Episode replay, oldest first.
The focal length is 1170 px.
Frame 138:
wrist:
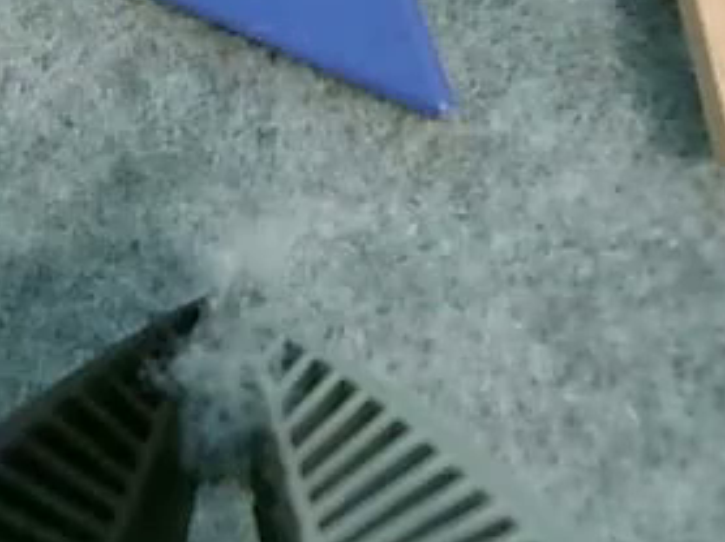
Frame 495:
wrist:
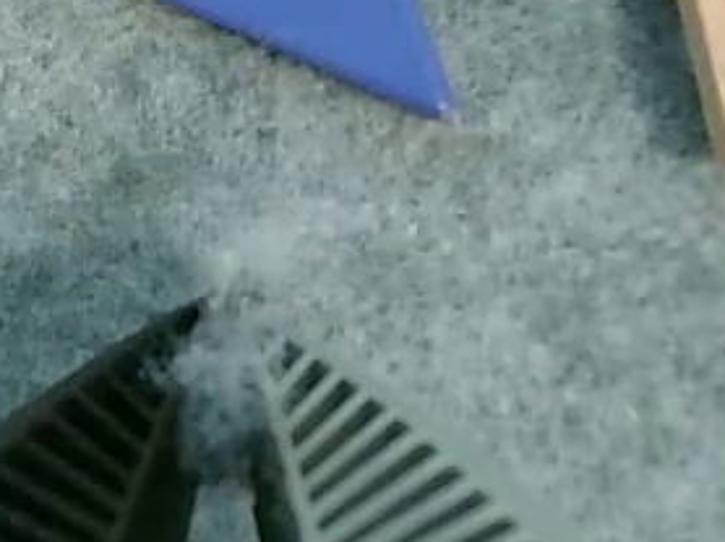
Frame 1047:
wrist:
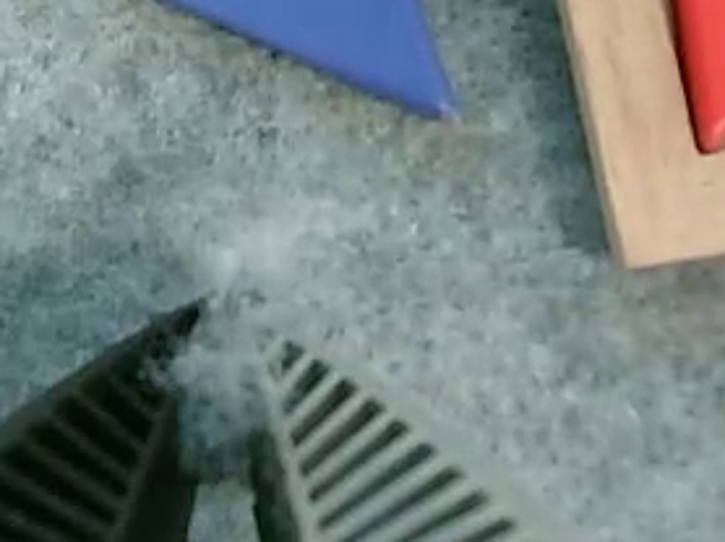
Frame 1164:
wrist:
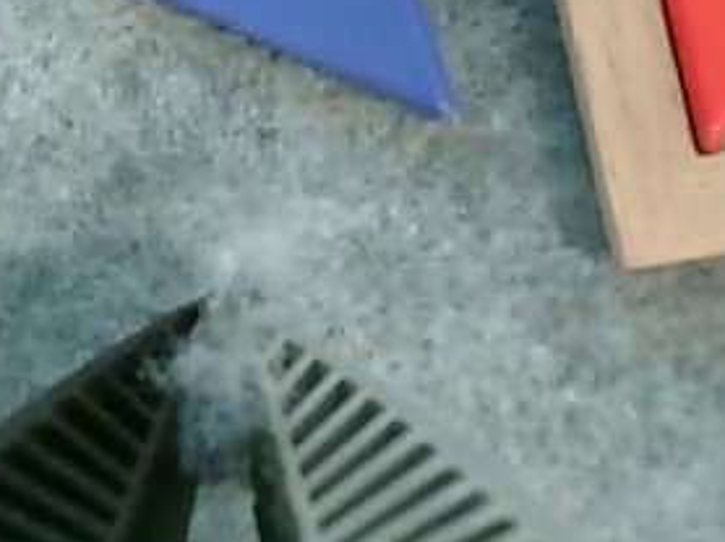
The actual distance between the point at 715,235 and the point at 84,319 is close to 7.3 cm.
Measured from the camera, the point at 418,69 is 12.7 cm away.
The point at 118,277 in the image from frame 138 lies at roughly 14.3 cm from the camera.
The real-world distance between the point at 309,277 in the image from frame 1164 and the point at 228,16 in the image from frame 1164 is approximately 3.2 cm.
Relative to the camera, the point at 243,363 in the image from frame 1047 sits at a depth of 12.5 cm.
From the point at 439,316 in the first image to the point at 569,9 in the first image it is 3.9 cm.
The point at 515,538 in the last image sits 9.4 cm from the camera.
